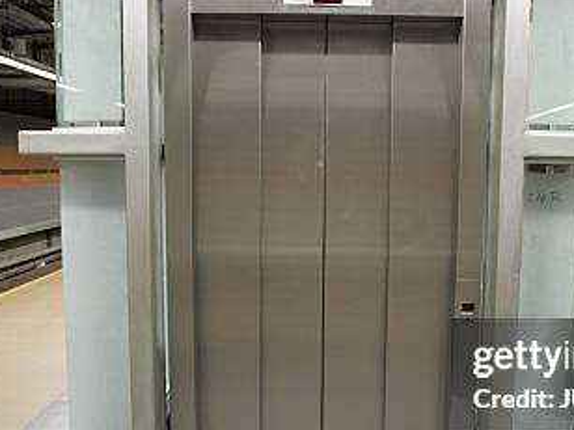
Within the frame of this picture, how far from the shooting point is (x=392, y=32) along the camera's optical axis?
2.80 m

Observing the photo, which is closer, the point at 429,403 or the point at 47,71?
the point at 429,403

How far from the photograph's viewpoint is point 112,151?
106 inches

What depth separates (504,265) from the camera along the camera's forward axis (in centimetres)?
260

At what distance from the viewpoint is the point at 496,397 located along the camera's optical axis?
8.76 ft

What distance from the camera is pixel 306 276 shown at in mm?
2887

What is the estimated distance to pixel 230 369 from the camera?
2923 mm

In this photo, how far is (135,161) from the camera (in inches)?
106

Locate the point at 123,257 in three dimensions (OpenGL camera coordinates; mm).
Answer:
(-669, -181, -2892)

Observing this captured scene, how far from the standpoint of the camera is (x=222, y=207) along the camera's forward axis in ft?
9.43

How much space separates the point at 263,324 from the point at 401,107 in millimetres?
1085

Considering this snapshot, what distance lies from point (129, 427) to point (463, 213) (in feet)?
5.50

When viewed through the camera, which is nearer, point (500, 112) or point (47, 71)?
point (500, 112)

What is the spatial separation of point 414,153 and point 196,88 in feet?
3.06

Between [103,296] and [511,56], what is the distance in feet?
6.24

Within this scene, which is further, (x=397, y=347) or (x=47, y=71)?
(x=47, y=71)

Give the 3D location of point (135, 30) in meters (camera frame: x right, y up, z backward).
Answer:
(-0.56, 0.69, -2.64)

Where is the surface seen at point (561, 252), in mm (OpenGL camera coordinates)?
(1158, -156, -2775)

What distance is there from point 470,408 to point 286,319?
86 cm

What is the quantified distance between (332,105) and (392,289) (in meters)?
0.81

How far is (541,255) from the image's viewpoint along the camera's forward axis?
2.78 meters
